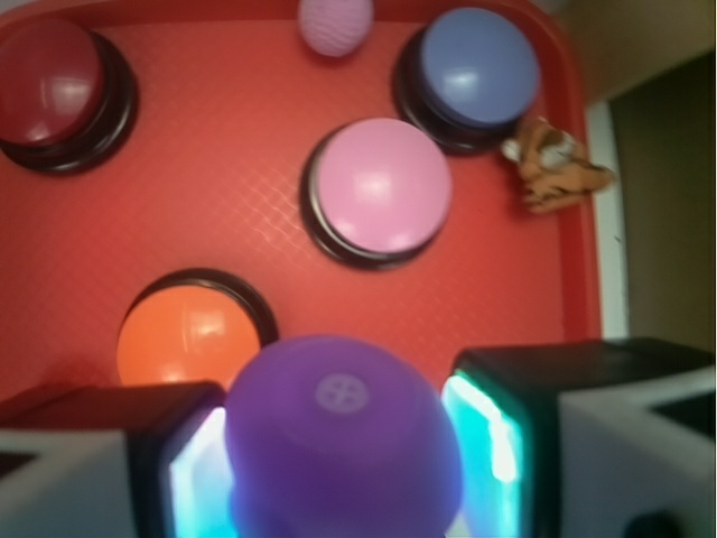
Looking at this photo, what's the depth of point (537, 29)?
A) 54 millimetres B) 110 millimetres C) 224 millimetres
C
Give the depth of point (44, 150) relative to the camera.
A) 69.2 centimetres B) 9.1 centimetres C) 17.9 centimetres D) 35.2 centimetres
C
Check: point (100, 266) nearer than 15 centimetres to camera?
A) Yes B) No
B
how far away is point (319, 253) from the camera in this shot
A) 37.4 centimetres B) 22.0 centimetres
B
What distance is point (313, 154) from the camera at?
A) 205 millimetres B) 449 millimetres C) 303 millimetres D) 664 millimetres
A
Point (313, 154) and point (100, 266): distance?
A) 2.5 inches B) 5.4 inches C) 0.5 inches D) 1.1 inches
B
